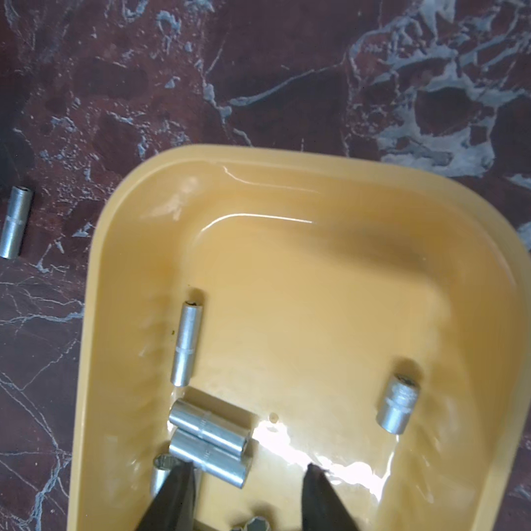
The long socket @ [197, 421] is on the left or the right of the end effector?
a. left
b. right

a

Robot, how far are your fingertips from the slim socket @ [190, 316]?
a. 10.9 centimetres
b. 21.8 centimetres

a

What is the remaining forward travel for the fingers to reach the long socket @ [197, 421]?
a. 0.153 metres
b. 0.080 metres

b

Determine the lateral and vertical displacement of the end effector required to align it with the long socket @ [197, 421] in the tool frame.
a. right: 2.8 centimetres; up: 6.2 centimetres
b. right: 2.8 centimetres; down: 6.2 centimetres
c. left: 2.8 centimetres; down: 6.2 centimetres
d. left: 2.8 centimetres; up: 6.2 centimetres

c

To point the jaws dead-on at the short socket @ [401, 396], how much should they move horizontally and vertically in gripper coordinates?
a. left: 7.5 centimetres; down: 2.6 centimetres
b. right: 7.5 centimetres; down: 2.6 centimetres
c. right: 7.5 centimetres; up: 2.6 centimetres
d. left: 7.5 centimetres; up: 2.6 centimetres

b

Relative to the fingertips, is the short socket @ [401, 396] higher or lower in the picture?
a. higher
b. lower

a

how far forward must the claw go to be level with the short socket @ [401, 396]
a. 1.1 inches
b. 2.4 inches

b

